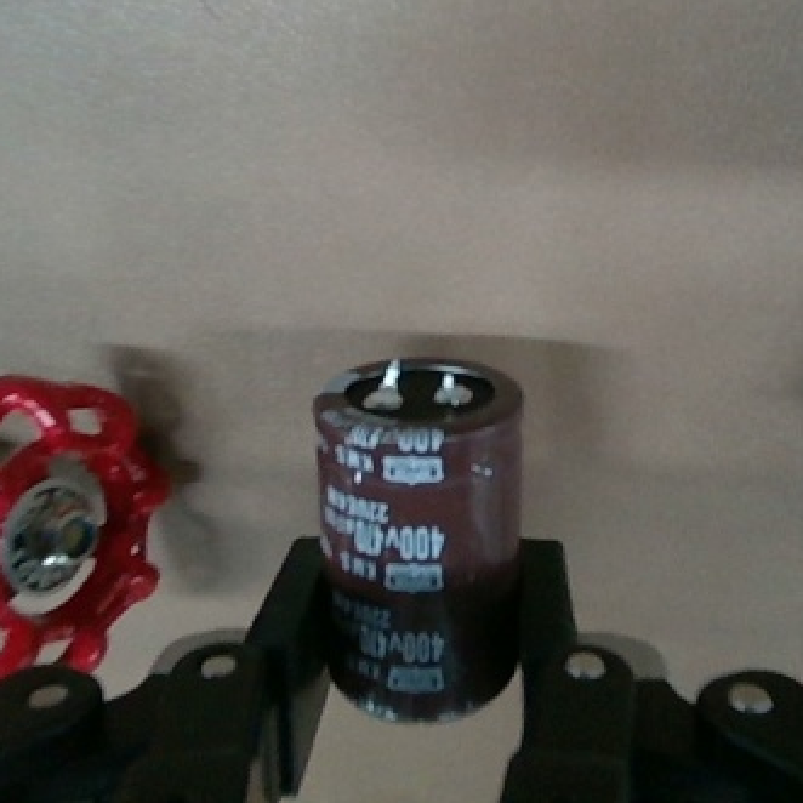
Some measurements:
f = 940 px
Does the dark brown cylindrical capacitor have a width below 4 centimeters? Reply YES or NO. YES
Which way, left or right, should the red valve be dragged across the image to reach the dark brown cylindrical capacitor? right
